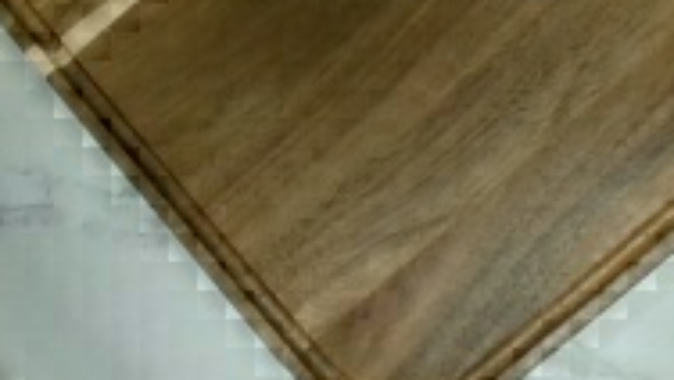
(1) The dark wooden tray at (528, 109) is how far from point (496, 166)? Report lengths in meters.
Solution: 0.027 m
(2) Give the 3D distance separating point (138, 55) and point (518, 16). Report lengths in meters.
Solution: 0.159 m
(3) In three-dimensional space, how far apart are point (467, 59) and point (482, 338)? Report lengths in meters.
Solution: 0.113 m
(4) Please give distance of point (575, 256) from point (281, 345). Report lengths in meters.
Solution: 0.123 m
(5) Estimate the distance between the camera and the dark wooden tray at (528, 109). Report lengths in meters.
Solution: 0.443 m
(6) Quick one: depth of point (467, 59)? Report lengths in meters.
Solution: 0.447 m
